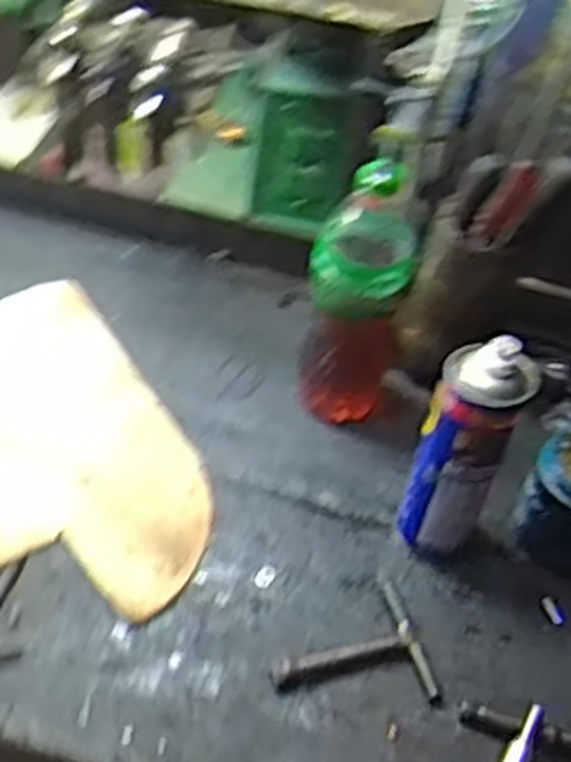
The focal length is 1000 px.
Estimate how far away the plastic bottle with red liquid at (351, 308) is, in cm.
89.4
